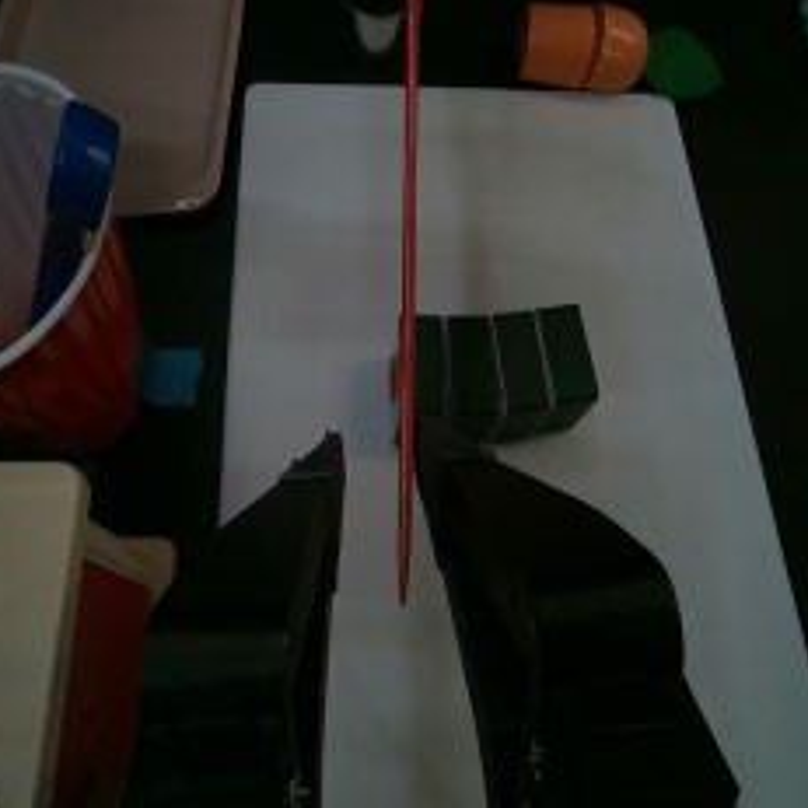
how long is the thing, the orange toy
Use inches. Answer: Around 3.0 in.
